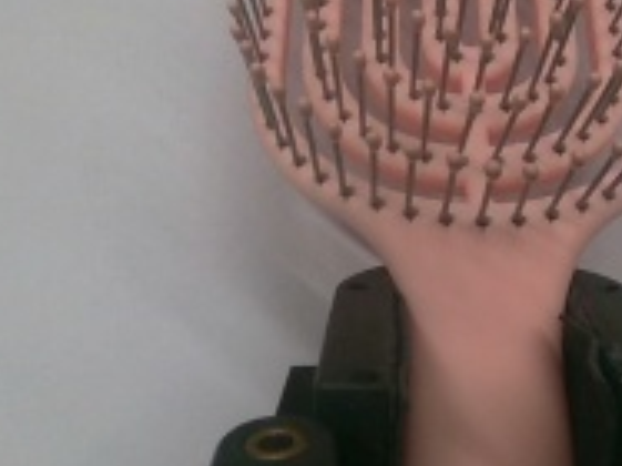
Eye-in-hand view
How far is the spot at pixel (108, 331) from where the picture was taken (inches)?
Maybe 4.9 in.
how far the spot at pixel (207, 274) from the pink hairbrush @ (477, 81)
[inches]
Estimated: 2.3 in.
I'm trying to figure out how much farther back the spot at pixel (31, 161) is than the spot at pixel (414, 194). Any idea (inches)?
Estimated 1.8 in.
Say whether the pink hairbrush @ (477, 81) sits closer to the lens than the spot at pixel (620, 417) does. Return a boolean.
false
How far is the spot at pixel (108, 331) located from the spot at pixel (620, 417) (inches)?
3.3 in or so.
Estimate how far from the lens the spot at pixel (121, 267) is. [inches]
Around 5.0 in.
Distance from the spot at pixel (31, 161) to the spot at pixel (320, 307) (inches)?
2.3 in or so.
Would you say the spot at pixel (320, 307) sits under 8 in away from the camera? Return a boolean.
true
